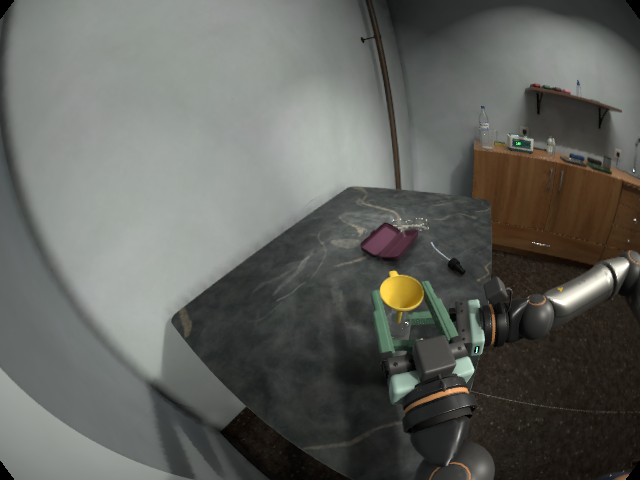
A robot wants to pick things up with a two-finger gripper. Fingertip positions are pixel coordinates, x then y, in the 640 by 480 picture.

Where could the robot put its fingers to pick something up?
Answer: [[443, 263], [470, 277]]

